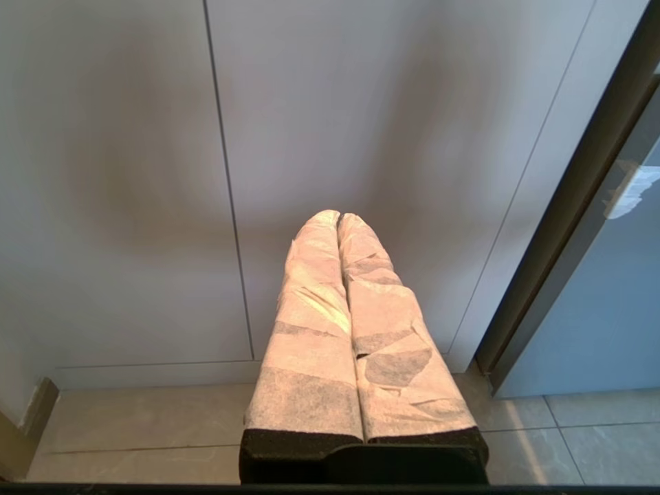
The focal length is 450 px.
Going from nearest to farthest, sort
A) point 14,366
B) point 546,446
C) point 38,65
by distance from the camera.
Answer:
point 38,65, point 14,366, point 546,446

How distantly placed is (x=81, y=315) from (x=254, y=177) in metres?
0.474

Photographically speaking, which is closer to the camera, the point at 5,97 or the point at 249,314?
the point at 5,97

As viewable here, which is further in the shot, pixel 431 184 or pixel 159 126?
pixel 431 184

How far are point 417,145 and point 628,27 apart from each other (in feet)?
0.917

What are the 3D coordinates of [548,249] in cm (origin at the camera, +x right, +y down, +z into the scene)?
(38.8, 0.4, 85.1)

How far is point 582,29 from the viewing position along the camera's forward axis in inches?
22.82

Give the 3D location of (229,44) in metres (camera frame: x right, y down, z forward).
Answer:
(-0.123, -0.243, 0.536)

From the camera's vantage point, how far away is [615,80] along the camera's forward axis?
0.669 m

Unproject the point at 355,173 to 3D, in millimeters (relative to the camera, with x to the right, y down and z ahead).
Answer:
(35, -113, 695)

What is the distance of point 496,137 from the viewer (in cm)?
67.8

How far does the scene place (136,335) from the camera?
916 mm

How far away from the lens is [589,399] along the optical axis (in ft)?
3.756

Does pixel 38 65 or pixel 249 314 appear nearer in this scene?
pixel 38 65

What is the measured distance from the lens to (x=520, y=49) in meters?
0.587

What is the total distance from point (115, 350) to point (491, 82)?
0.870 meters

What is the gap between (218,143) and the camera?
0.628 metres

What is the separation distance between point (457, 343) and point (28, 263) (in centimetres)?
88.8

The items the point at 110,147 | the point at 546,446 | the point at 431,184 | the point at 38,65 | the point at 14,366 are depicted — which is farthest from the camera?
the point at 546,446

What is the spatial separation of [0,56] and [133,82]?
14.8 centimetres

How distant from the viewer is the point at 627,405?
1140 millimetres

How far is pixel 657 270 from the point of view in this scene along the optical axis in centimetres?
81.0

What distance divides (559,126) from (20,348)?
1.065 m
